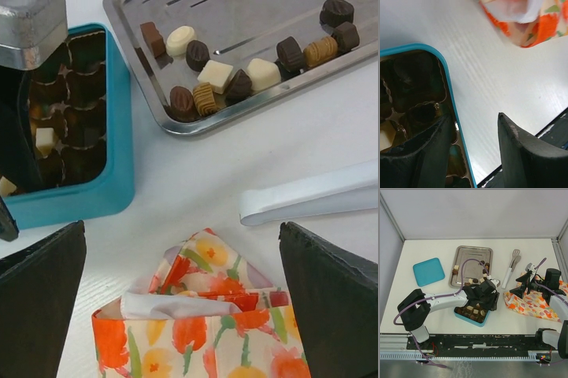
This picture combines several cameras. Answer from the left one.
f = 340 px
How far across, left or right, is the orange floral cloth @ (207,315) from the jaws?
Looks like 1.6 centimetres to the right.

